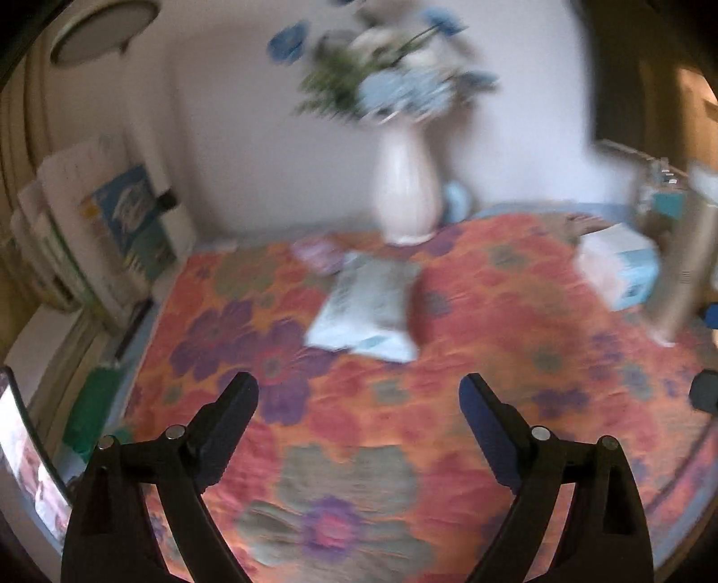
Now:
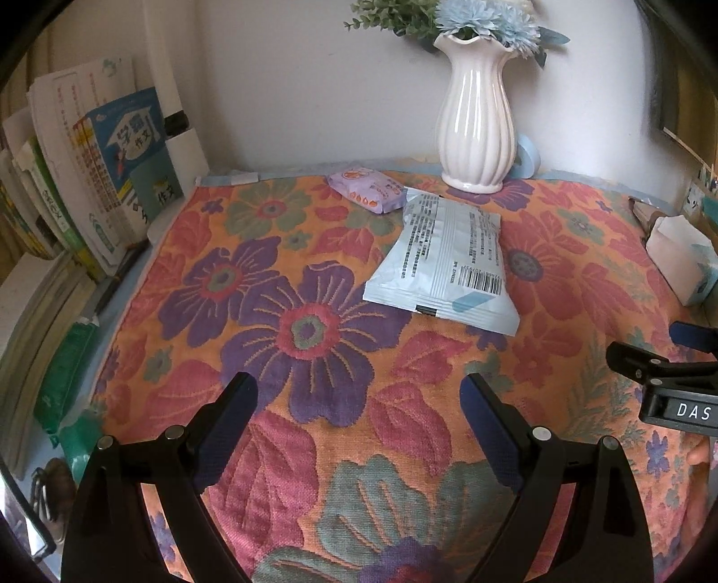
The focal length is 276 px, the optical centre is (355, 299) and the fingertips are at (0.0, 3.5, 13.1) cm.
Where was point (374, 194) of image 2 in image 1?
[322, 259]
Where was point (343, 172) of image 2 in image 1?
[301, 241]
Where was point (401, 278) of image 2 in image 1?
[327, 329]
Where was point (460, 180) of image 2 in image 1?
[397, 235]
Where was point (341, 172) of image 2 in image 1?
[299, 241]
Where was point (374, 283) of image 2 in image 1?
[313, 332]
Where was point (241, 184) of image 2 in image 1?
[224, 251]
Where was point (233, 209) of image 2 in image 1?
[219, 275]
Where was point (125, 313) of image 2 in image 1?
[143, 359]
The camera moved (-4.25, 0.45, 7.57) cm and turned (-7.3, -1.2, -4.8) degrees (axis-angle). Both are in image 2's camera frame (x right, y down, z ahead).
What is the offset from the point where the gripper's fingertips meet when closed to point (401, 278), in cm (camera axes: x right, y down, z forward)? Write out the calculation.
Match in image 1: (327, 329)
Lens distortion: small
With the camera's turn undone = (327, 329) rotated by (7.3, 1.2, 4.8) degrees = (332, 292)
Disparity in x = 332 - 401 = -69 px
Pixels from centre = 332 - 355 = -23 px
Depth = (focal length · move right - pixels from centre · move ahead) / disparity = (276 · (-4.25) - (-23) · 7.57) / (-69) = (-1173 - (-174.11)) / (-69) = -998.89 / (-69) = 14.5 cm
Right of the camera = (x - centre x) · depth / focal length = (401 - 355) · 14.5 / 276 = 2.4 cm
Down from the camera = (y - centre y) · depth / focal length = (278 - 299) · 14.5 / 276 = -1.1 cm
Offset = (right, down, depth) - fingertips = (2.4, -1.1, 14.5) - (0.0, 3.5, 13.1) = (2.4, -4.6, 1.4) cm
Between the fingers? no
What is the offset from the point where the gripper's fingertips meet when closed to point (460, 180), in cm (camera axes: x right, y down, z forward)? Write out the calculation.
Match in image 1: (397, 235)
Lens distortion: too large to triangulate
Depth ≈ 25.5 cm
Right of the camera ≈ 11.0 cm
Down from the camera ≈ -12.4 cm
Offset = (right, down, depth) - fingertips = (11.0, -12.4, 25.5) - (0.0, 3.5, 13.1) = (11.0, -15.9, 12.4) cm
Between the fingers? no
